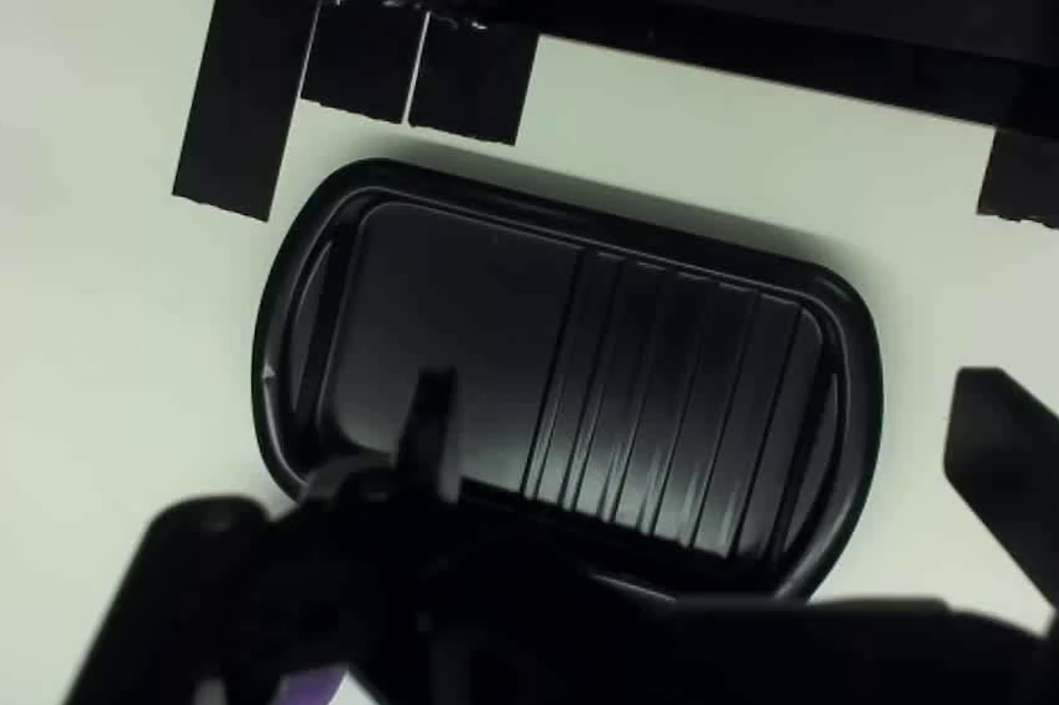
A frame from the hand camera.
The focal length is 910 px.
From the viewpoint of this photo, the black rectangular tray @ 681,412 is 38.5cm away.
